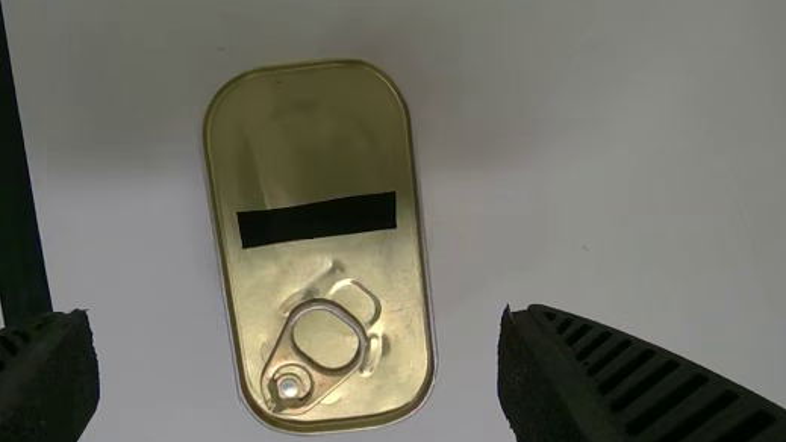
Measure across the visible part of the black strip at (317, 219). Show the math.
Actual span ≈ 4.2 cm
Edges: (240, 230), (395, 209)
Span in the image = sqrt((395 - 240)^2 + (230 - 209)^2) = 156 px
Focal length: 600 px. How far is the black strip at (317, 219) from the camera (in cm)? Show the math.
Depth = focal length * actual span / span in the image = 600 * 4.2 / 156 = 16.2 cm
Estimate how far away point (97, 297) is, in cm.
21.2
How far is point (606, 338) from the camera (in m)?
0.099
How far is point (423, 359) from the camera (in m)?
0.167
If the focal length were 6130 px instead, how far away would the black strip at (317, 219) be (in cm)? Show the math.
Depth = focal length * actual span / span in the image = 6130 * 4.2 / 156 = 165.0 cm
